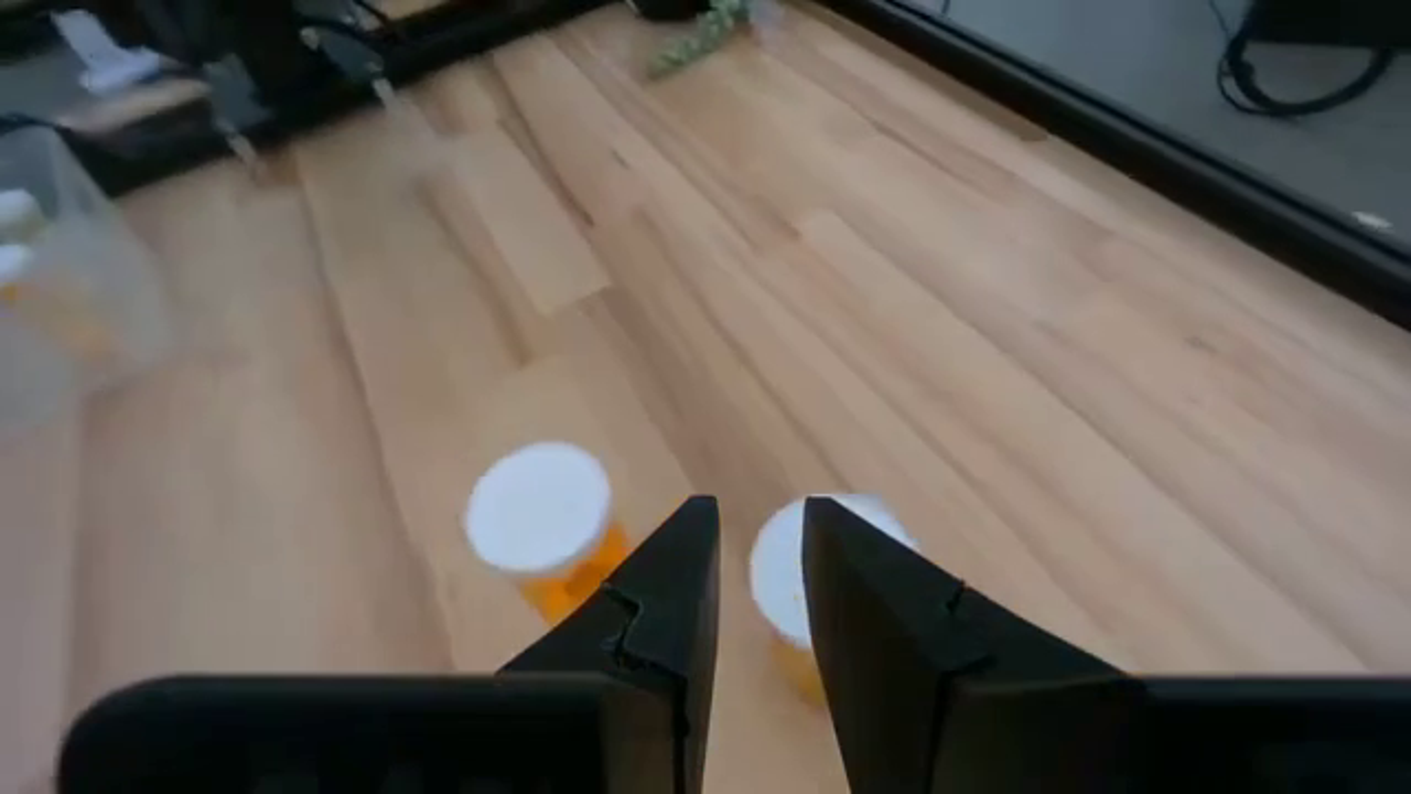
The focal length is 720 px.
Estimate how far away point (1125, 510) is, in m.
0.26
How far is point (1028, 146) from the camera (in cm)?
40.8
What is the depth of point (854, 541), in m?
0.09
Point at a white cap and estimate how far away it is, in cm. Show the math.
Pixel: (541, 497)
Edges: (466, 508), (609, 508)
Apparent span = 609 − 466 = 143 px
Physical span ≈ 4.4 cm
Distance from the camera = focal length × physical span ÷ apparent span = 720 × 4.4 ÷ 143 = 22.2 cm
